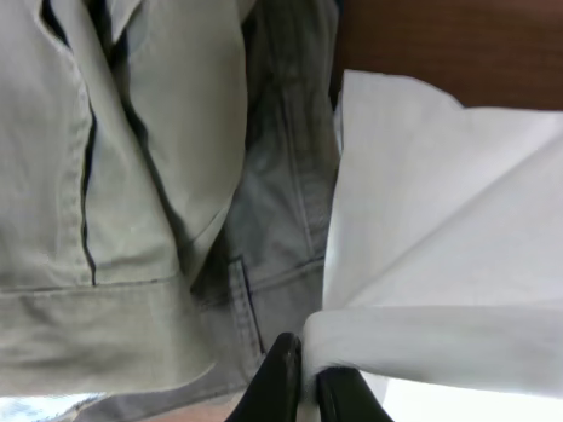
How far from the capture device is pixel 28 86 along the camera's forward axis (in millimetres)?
137

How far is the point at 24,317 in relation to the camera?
139 mm

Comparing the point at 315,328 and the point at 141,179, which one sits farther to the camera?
the point at 141,179

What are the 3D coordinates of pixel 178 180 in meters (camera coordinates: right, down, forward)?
(-0.032, -0.009, 0.126)

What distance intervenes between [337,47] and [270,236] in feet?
0.392

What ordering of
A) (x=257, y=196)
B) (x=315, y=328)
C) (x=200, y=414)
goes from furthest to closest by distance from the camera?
(x=200, y=414), (x=257, y=196), (x=315, y=328)

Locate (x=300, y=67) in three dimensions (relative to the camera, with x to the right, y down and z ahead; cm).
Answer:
(0.7, -5.4, 14.7)

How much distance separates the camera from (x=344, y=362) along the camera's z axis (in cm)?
7.8

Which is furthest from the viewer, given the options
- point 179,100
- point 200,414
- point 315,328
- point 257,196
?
point 200,414

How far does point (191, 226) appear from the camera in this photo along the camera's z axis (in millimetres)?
130

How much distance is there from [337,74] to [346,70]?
0.67 inches

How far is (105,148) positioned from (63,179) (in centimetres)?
2.0

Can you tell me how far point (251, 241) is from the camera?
14.8 cm

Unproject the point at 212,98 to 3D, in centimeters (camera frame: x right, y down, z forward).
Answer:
(-2.0, -3.4, 11.9)

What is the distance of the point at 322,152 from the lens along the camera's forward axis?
0.490 ft

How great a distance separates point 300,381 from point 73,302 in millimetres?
92

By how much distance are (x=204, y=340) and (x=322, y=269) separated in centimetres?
4.9

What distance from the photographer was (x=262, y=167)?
5.76 inches

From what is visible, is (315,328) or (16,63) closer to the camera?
(315,328)

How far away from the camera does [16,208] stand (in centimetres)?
13.9

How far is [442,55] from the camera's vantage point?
7.89 inches

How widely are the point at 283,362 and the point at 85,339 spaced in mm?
89

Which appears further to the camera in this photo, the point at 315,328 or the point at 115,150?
the point at 115,150
